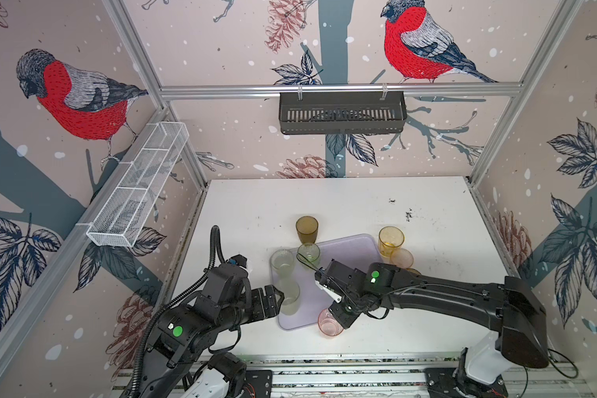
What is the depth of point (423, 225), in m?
1.089
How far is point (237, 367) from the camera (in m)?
0.657
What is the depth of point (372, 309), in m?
0.535
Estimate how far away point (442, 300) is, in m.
0.484
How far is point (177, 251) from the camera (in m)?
1.072
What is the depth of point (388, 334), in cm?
83.2
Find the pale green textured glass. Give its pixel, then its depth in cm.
(283, 260), 93.0 cm
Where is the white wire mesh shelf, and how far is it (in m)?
(126, 210), 0.736 m
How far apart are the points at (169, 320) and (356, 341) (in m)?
0.545
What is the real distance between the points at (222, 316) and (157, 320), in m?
0.103
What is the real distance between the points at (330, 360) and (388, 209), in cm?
58.9
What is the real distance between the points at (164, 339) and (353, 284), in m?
0.347
